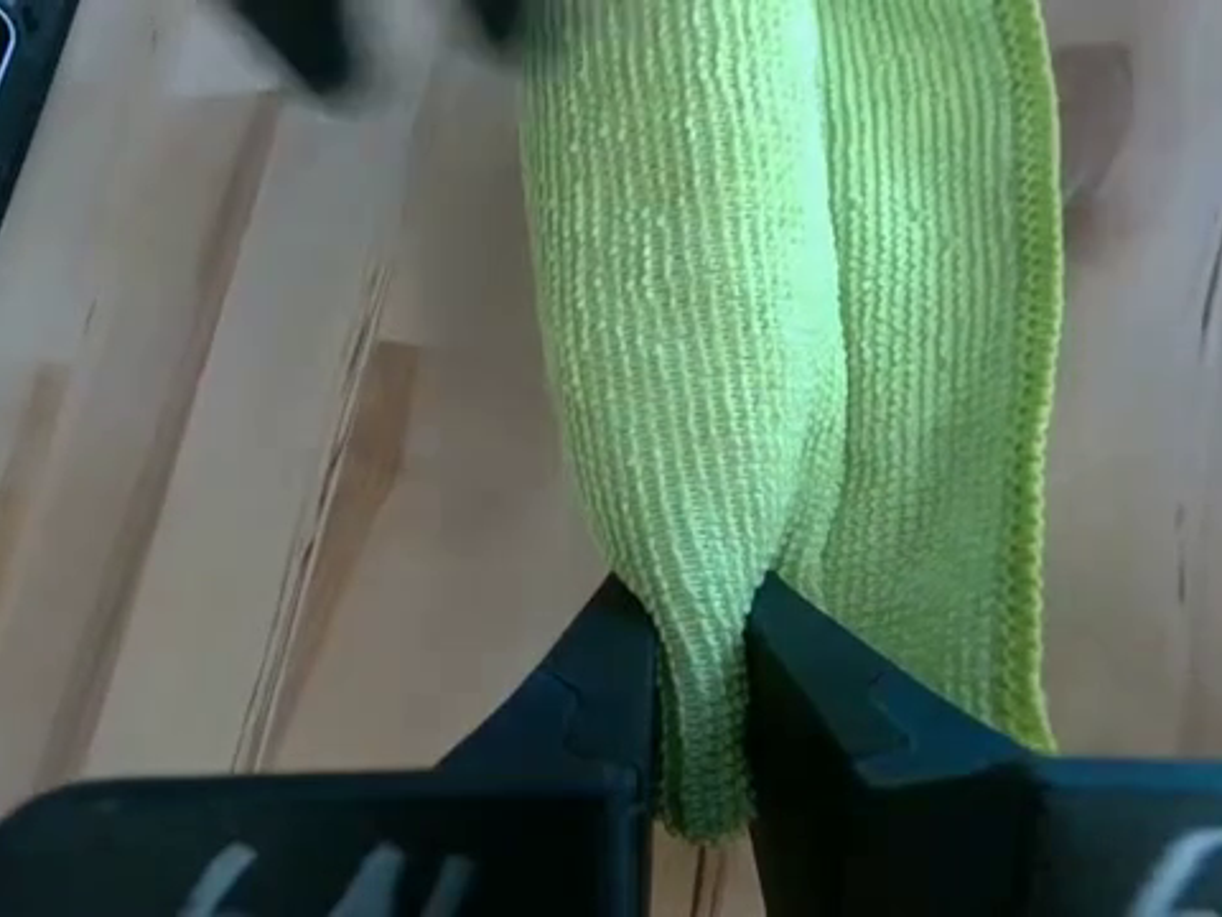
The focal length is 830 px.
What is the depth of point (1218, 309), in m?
0.100
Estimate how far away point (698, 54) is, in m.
0.102
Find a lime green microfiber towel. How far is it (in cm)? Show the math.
Location: (793, 149)
Edge pixels: (564, 422), (1047, 404)
Apparent size = √((1047 − 564)² + (422 − 404)²) = 483 px
Actual size ≈ 6.0 cm
Depth = focal length × actual size / apparent size = 830 × 6.0 / 483 = 10.3 cm
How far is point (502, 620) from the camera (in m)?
0.130
